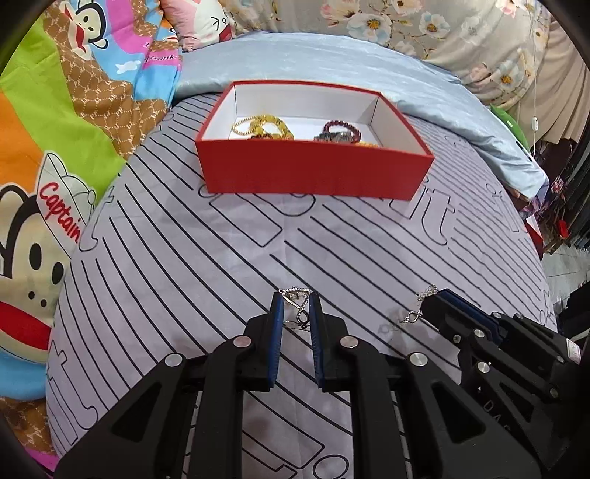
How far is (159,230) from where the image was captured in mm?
189

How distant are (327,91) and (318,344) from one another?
0.336 meters

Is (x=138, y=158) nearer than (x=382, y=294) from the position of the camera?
No

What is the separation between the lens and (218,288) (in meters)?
0.168

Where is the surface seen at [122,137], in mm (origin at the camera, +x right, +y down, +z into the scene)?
(-316, -186, 294)

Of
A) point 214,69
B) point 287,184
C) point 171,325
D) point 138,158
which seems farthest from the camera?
point 214,69

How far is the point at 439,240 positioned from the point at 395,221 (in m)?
0.057

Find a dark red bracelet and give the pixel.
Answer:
(341, 129)

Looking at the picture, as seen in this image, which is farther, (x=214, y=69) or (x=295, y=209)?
(x=214, y=69)

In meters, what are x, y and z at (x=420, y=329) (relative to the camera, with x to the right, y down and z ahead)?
(0.106, 0.076, 0.160)

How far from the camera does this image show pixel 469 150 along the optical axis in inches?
13.93

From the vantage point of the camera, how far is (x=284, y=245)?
0.194 m

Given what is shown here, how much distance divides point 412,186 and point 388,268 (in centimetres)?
9.8

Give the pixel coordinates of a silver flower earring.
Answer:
(299, 308)

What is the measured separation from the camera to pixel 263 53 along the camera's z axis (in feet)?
1.586

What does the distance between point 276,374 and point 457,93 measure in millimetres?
1157

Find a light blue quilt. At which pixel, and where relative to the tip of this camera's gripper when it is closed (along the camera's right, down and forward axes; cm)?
(369, 70), offset (20.8, -50.8, 35.0)

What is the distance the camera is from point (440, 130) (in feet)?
1.232

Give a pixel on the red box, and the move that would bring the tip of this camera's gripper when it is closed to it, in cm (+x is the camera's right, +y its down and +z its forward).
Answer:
[313,173], offset (1.8, -9.5, 7.2)

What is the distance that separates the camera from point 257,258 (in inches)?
7.31

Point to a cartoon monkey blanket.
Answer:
(55, 147)

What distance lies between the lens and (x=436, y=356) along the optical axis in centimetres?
14.5
